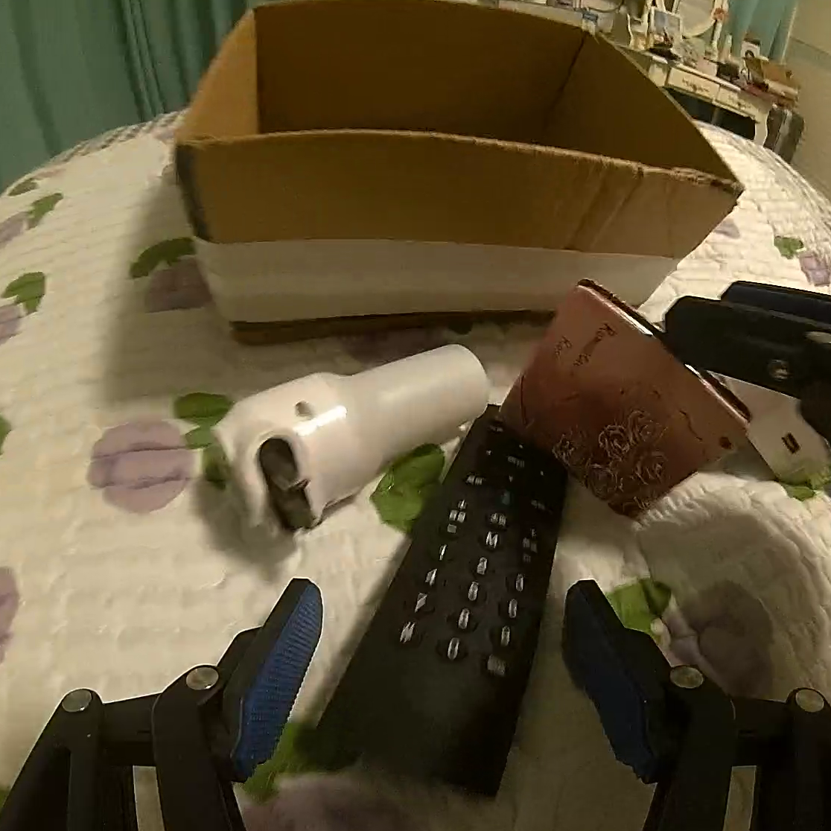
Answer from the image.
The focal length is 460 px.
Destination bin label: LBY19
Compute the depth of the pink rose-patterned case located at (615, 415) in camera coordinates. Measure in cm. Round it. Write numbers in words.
thirteen centimetres
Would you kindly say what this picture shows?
It shows grippers working over a floral quilted bedspread with a few household items and an open cardboard box on it.
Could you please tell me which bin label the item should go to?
Bin LBY19
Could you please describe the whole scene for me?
An open cardboard box sits on a white quilted bedspread with purple and green floral patches, and in front of it are a white cylindrical object, a black remote control and a pinkish case with raised roses. Black gripper jaws with blue pads reach in from the bottom, and another gripper is at the right by the pinkish case. Green curtains and a cluttered dressing table are visible in the background.
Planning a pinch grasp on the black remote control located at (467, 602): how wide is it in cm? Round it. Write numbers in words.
four centimetres
